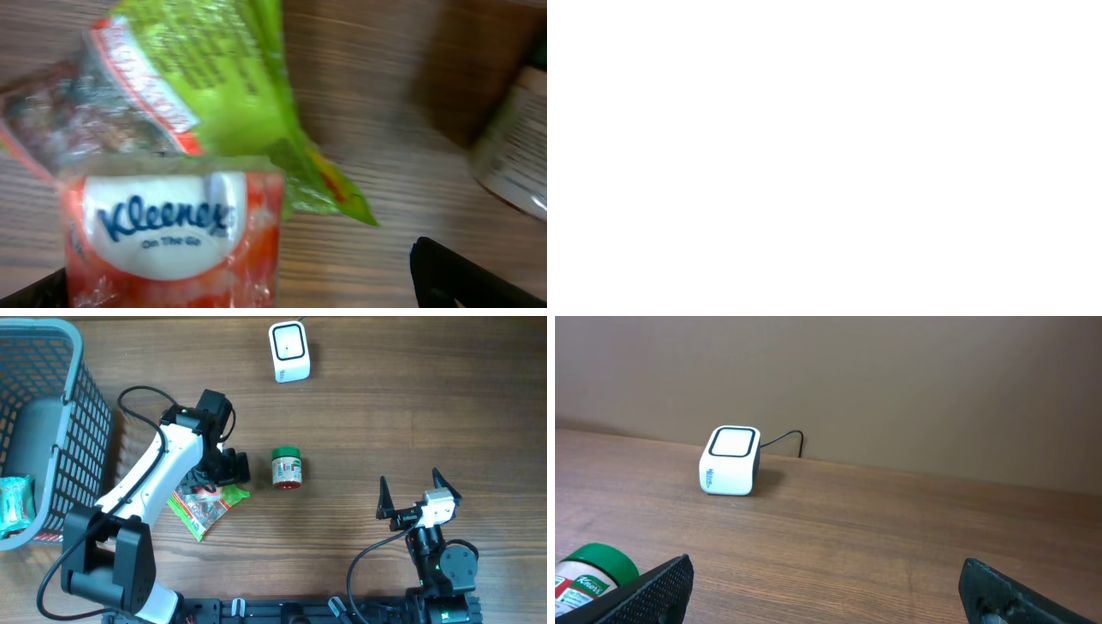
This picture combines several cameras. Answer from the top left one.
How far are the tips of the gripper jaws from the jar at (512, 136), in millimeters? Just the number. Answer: 120
